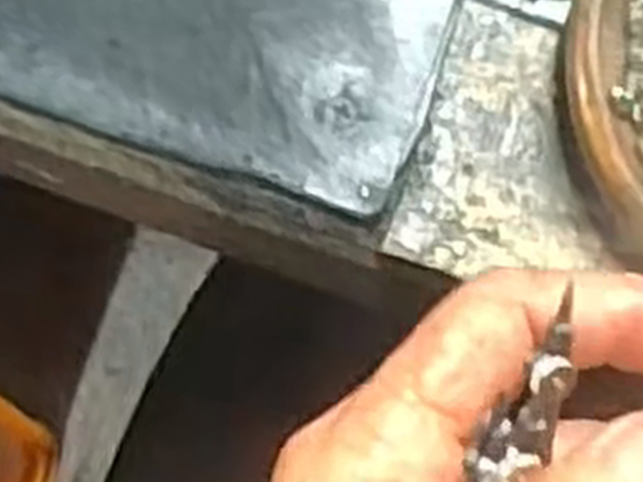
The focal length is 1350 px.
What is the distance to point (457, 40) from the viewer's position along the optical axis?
11.57 inches

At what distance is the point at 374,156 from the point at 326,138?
0.010 m

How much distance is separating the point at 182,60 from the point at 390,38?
1.69 inches

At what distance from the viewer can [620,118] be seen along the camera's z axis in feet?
0.900

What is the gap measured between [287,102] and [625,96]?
67mm

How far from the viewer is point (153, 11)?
0.277 meters

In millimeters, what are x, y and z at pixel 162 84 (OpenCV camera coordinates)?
(-32, -32, 272)

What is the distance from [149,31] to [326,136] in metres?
0.043

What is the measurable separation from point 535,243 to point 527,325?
0.072 m

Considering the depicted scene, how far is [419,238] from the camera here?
0.921 feet

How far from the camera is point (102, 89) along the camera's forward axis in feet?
0.887

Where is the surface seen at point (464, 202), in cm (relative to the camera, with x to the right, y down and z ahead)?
(2.9, -0.8, 28.4)

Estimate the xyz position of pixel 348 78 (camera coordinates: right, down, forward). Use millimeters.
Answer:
(5, -33, 276)

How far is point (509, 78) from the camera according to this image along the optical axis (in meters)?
0.292

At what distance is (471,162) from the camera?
286 millimetres

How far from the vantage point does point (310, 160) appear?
0.271 m

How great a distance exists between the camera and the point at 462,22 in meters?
0.295
